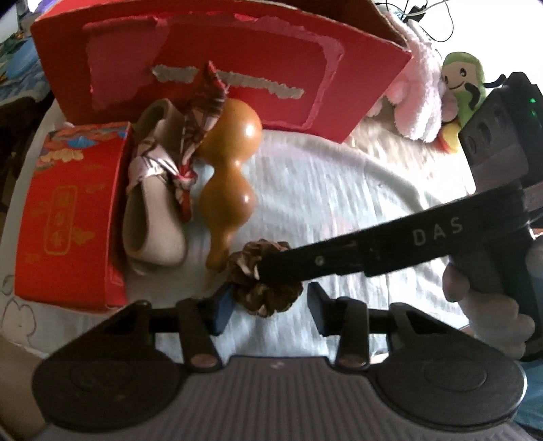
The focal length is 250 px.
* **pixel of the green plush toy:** x=461, y=84
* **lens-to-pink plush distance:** 22.1 cm
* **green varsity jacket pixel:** can't see any green varsity jacket
